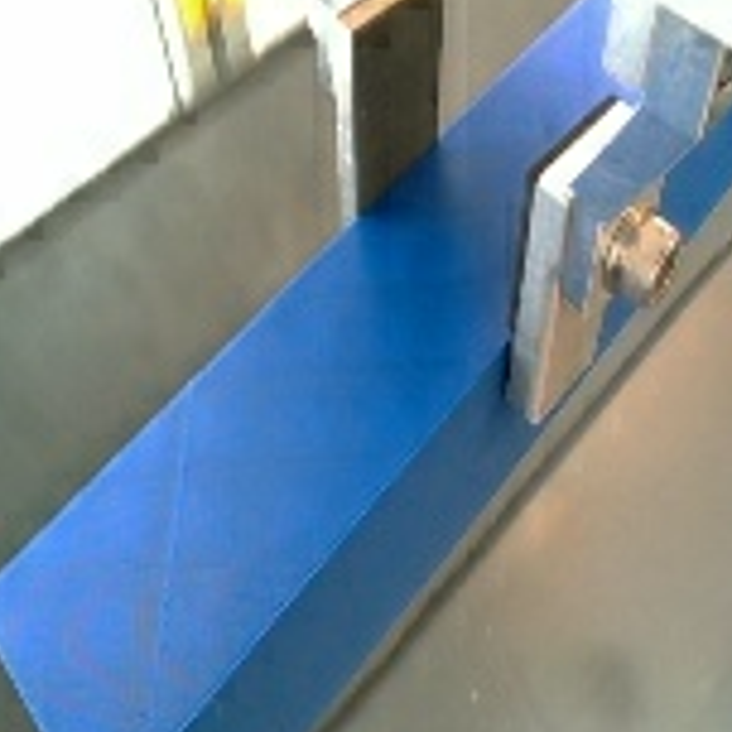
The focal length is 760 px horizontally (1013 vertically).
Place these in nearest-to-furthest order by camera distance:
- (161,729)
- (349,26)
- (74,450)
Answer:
(161,729)
(349,26)
(74,450)

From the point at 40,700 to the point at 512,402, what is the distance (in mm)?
91

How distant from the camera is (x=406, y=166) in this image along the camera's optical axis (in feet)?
0.551

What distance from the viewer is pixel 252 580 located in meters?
0.125

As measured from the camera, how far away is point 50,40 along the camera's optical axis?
0.341 metres

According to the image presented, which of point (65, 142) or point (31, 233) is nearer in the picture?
point (31, 233)

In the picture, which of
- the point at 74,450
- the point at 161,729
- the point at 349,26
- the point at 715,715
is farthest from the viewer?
the point at 715,715

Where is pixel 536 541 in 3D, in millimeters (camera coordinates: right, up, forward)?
(90, -69, 386)

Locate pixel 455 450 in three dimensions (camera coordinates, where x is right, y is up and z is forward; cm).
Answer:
(1.7, -1.2, 14.4)

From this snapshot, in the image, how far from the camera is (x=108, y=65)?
1.183 ft

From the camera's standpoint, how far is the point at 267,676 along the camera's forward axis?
0.126 meters

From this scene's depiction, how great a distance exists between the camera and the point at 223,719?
121mm

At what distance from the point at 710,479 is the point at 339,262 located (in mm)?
314

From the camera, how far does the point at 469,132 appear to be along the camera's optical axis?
0.172 meters

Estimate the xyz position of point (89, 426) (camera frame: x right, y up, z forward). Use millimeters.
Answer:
(-109, -18, 306)

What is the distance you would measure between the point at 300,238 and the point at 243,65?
0.204 feet

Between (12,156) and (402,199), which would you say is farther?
(12,156)

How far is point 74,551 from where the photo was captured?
0.425ft

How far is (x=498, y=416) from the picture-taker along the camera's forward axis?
0.499ft

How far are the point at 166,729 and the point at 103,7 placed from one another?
30.0 centimetres

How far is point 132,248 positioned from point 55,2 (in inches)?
3.58

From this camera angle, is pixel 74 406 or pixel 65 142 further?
pixel 65 142

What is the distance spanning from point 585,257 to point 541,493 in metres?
0.294
